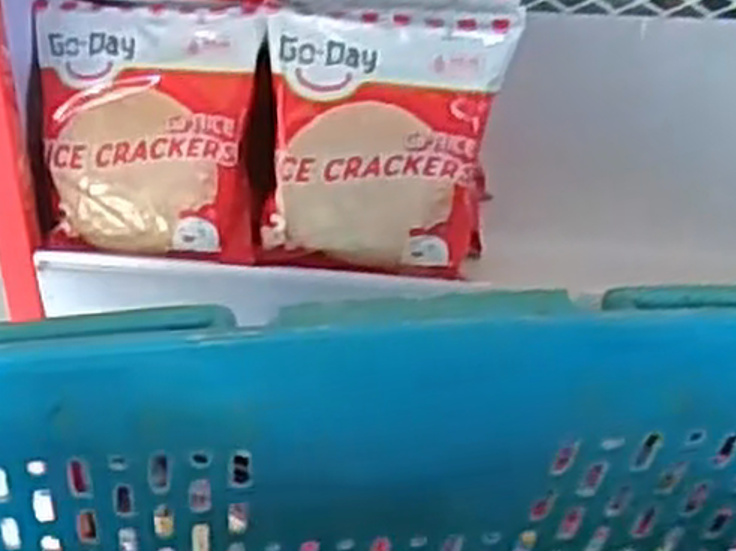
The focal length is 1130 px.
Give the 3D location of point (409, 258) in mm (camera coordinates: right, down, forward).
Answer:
(15, -6, 463)

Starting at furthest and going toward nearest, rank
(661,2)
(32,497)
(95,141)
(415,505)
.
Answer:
(661,2)
(95,141)
(415,505)
(32,497)

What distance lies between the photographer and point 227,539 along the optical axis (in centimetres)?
34.8

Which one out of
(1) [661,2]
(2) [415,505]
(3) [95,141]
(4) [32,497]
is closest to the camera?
(4) [32,497]

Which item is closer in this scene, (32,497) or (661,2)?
(32,497)

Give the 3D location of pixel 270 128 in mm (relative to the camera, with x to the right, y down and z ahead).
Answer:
(-40, -59, 458)

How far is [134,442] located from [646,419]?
0.465ft

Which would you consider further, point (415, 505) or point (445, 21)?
point (445, 21)

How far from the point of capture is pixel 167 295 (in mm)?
457

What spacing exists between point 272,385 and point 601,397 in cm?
9.0

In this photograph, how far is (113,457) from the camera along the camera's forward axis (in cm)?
30.9

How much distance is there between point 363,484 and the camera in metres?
0.341

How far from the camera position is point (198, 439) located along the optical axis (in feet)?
1.019

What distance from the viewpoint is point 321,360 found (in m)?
0.293

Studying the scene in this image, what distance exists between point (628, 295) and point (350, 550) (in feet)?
0.394

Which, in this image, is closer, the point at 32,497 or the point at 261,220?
the point at 32,497

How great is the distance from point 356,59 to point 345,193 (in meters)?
0.052

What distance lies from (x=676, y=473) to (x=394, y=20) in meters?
0.196

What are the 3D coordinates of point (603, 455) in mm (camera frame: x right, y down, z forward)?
(65, 52, 338)

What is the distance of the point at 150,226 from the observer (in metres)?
0.452

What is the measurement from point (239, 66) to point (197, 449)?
18.6cm

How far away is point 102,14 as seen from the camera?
0.448m

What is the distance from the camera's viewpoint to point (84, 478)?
312 millimetres
